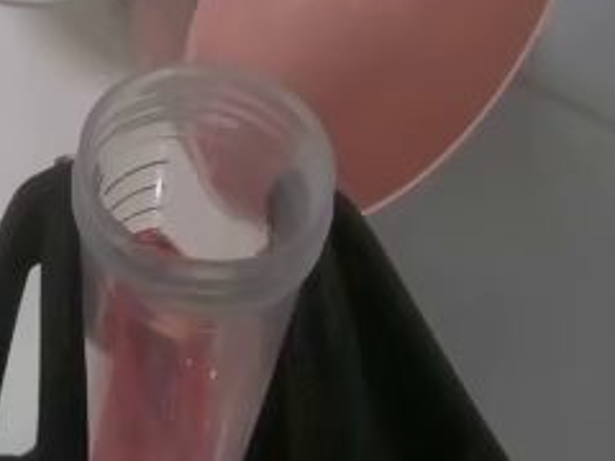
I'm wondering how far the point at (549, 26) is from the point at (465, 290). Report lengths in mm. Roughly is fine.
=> roughly 183 mm
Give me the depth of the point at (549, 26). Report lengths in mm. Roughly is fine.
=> roughly 432 mm
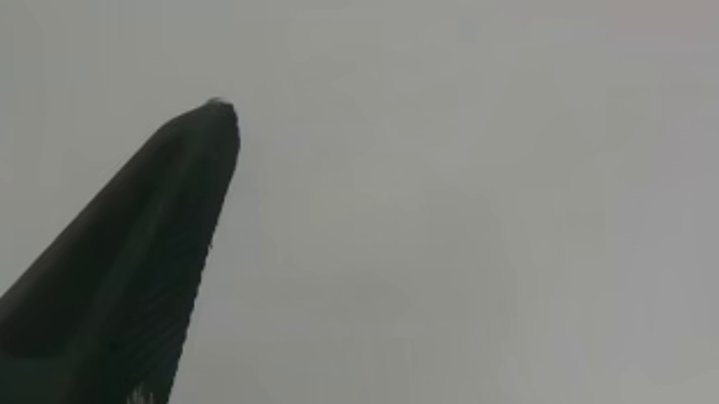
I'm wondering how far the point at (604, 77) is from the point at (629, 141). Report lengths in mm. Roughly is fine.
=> roughly 47 mm
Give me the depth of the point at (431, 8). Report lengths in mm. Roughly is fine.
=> roughly 400 mm
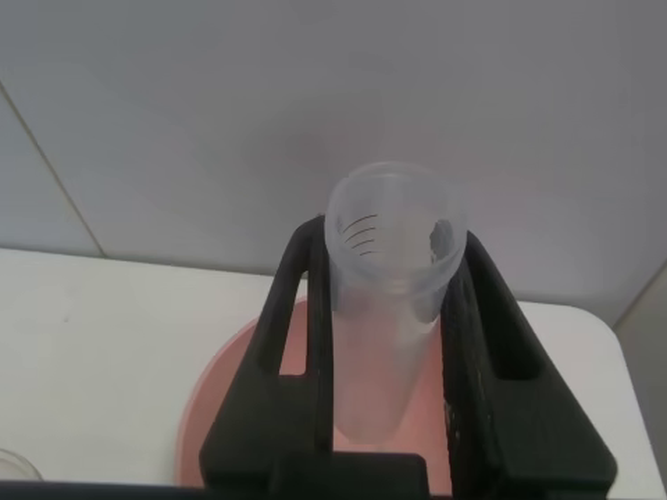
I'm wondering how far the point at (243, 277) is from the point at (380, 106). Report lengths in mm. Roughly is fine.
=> roughly 172 mm
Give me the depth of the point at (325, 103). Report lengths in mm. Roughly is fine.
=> roughly 232 mm
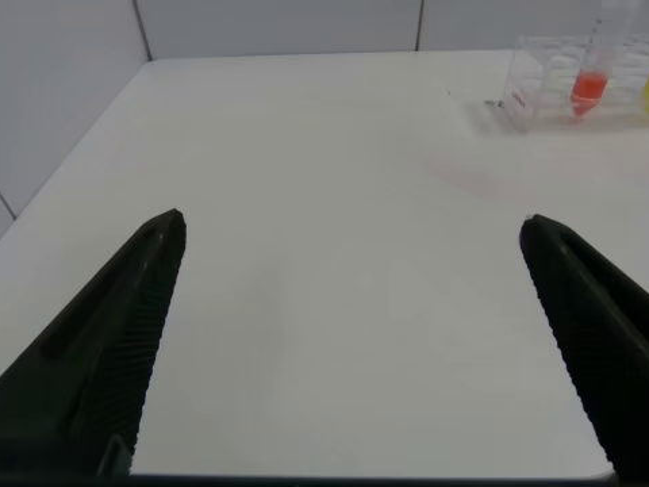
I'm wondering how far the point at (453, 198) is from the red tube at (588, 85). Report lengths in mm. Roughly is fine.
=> roughly 206 mm
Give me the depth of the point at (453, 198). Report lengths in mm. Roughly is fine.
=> roughly 372 mm
